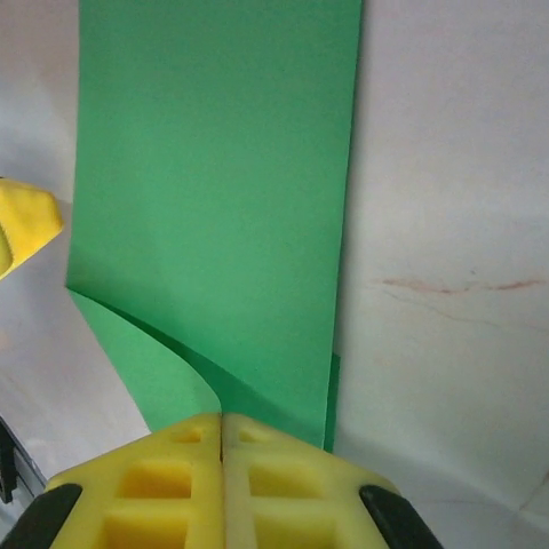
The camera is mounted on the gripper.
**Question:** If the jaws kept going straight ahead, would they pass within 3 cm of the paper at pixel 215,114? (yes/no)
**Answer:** No

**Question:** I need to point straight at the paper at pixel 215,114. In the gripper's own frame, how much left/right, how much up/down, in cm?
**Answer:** Left 0.2 cm; up 5.7 cm

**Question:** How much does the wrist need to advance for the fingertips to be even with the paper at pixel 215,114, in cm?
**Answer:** 5.6 cm

